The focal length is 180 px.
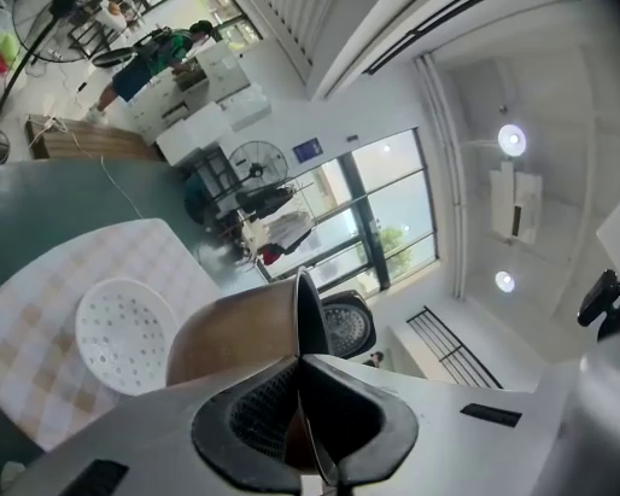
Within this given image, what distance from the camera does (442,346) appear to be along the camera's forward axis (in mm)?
3749

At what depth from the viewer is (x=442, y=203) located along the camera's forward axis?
385.1 centimetres

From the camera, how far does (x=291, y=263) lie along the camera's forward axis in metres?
3.873

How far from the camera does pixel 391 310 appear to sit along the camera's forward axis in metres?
4.679

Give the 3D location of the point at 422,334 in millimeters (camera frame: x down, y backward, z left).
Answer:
(2324, -4316, -3159)

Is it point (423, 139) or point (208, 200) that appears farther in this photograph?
point (423, 139)

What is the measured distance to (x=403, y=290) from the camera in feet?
14.690

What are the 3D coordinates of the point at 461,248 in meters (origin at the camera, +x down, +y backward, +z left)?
(-0.078, -4.012, -3.882)

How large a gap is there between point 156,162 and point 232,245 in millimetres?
1709

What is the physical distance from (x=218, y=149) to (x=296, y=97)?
4.889 ft

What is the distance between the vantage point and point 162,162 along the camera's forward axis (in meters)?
1.866

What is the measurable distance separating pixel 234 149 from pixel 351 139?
1966 mm

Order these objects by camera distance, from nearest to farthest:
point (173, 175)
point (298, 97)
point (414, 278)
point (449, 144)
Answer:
point (173, 175) < point (298, 97) < point (449, 144) < point (414, 278)

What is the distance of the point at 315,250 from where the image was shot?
388.9cm

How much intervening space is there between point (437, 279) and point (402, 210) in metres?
2.382

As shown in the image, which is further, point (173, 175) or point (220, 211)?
point (220, 211)

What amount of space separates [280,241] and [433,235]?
13.402 ft

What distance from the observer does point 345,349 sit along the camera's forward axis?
52.9 cm

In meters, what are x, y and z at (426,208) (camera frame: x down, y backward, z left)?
(-1.013, -4.114, -2.847)

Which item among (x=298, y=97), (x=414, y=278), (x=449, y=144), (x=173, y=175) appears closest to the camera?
(x=173, y=175)

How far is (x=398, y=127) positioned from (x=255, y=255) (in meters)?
3.653

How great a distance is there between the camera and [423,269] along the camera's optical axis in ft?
15.259

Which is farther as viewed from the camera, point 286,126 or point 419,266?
point 419,266
